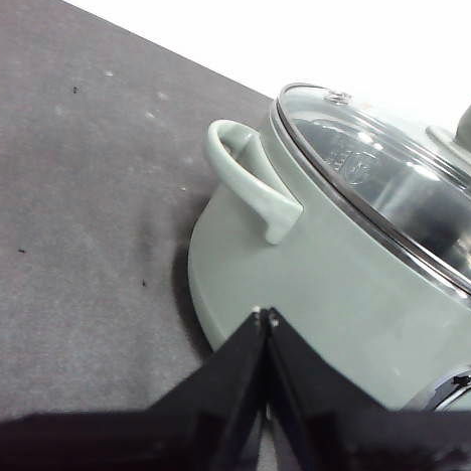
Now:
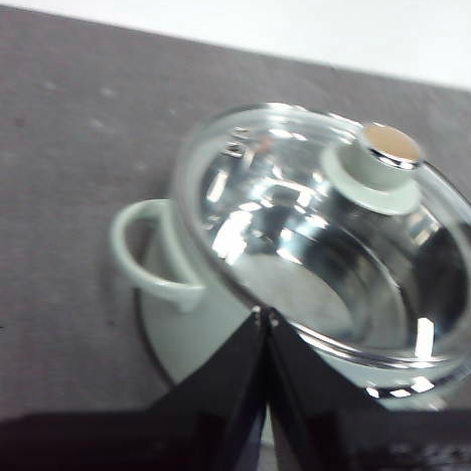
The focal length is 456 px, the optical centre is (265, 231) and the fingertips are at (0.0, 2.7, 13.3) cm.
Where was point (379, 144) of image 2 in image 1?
out of view
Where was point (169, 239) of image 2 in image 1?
[262, 157]
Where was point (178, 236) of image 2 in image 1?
[273, 156]
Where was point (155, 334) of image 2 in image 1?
[207, 287]
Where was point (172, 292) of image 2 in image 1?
[268, 201]
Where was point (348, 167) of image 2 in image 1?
[461, 137]
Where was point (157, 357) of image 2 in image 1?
[198, 319]
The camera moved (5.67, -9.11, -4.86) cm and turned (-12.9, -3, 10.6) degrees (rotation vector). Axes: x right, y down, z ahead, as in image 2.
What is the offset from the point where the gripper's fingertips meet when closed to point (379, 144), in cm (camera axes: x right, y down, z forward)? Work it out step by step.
Match in image 1: out of view, so can't triangulate
Depth ≈ 27.3 cm
Right of the camera = (x − centre x) × depth / focal length = (379 − 265) × 27.3 / 456 = 6.8 cm
Down from the camera = (y − centre y) × depth / focal length = (144 − 231) × 27.3 / 456 = -5.2 cm
Offset = (right, down, depth) − fingertips = (6.8, -5.2, 27.3) − (0.0, 2.7, 13.3) = (6.8, -7.9, 14.0) cm
Between the fingers? no
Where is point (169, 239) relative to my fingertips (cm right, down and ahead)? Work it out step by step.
Match in image 1: (262, 157)
Lens distortion: small
Without the rotation = (262, 157) rotated by (12.9, 3, -10.6) degrees = (262, 46)
Parallax in y = 46 − 239 = -193 px
Pixels from centre = 46 − 231 = -185 px
Depth = (focal length × move down − pixels from centre × move ahead) / parallax = (456 × (-9.11) − (-185) × (-4.86)) / (-193) = (-4154.16 − 899.1) / (-193) = -5053.26 / (-193) = 26.2 cm
Right of the camera = (x − centre x) × depth / focal length = (169 − 265) × 26.2 / 456 = -5.5 cm
Down from the camera = (y − centre y) × depth / focal length = (239 − 231) × 26.2 / 456 = 0.5 cm
Offset = (right, down, depth) − fingertips = (-5.5, 0.5, 26.2) − (0.0, 2.7, 13.3) = (-5.5, -2.2, 12.9) cm
Between the fingers? no
